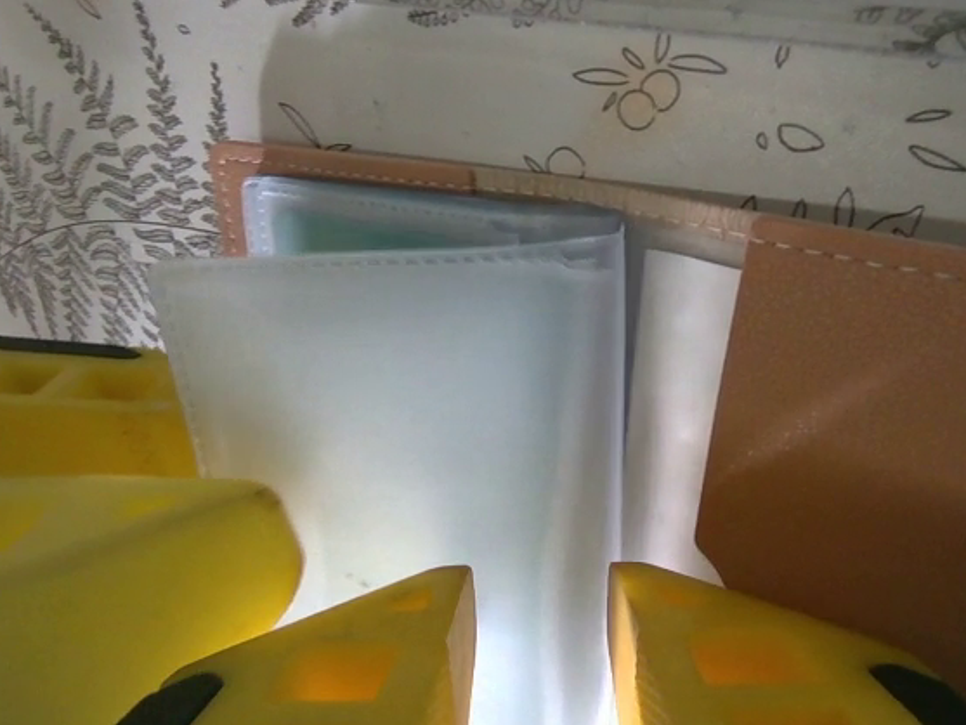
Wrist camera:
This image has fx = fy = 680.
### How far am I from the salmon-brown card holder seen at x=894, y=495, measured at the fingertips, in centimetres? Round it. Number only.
5

